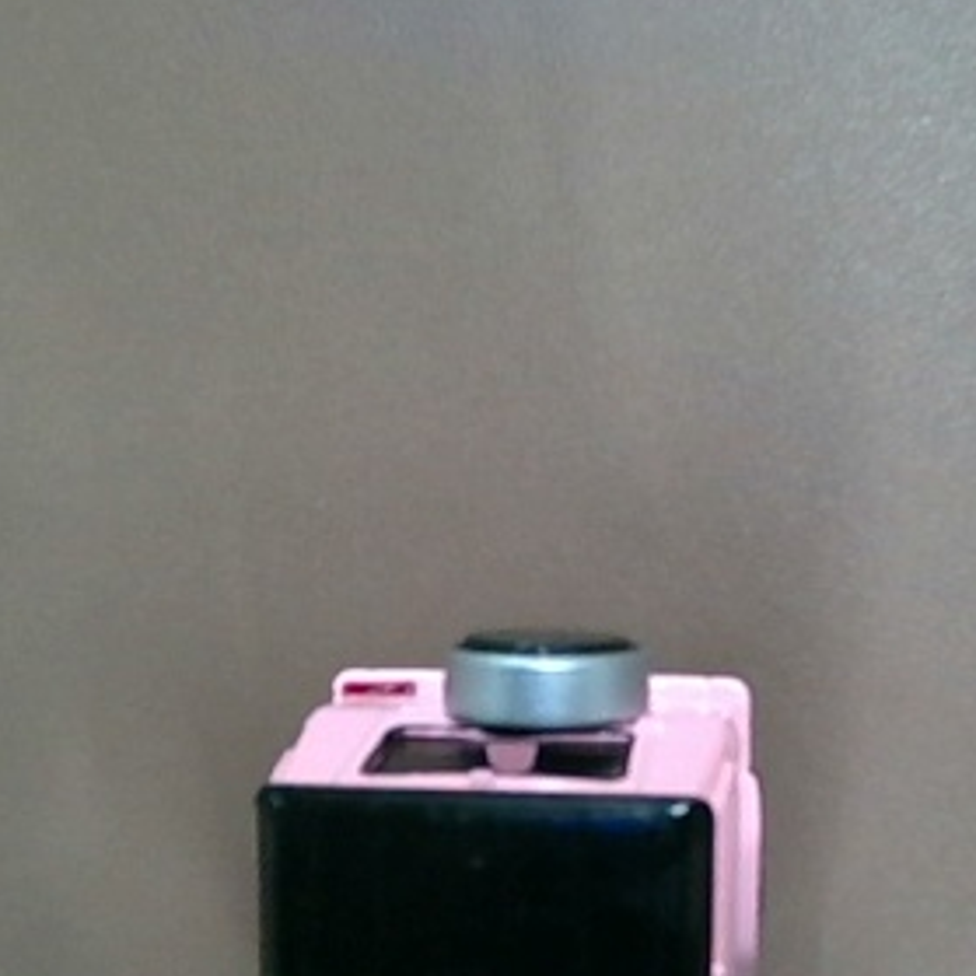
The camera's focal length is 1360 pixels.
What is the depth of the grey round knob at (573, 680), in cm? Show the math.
True size ~ 2.0 cm
Edge pixels: (449, 680), (645, 680)
Apparent size = 645 - 449 = 196 px
Distance = focal length * true size / apparent size = 1360 * 2.0 / 196 = 13.9 cm
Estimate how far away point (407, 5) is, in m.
0.169
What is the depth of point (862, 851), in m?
0.175
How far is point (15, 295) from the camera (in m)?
0.175
